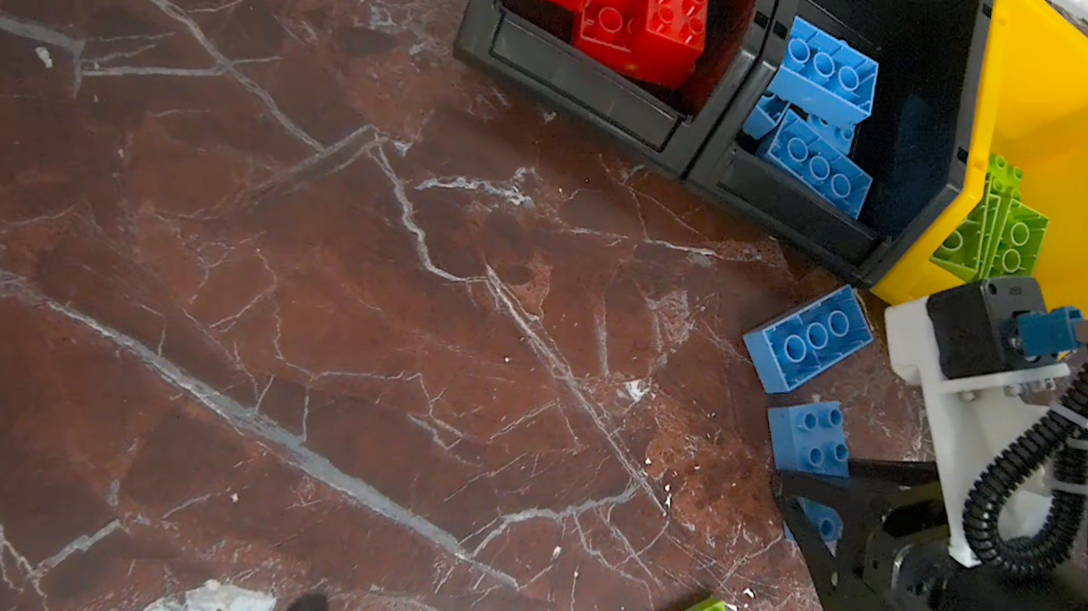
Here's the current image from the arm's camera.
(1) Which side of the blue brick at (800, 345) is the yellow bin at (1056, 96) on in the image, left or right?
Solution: right
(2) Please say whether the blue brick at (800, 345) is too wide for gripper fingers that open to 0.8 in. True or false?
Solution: True.
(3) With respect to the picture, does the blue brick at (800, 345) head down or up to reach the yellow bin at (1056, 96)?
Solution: up
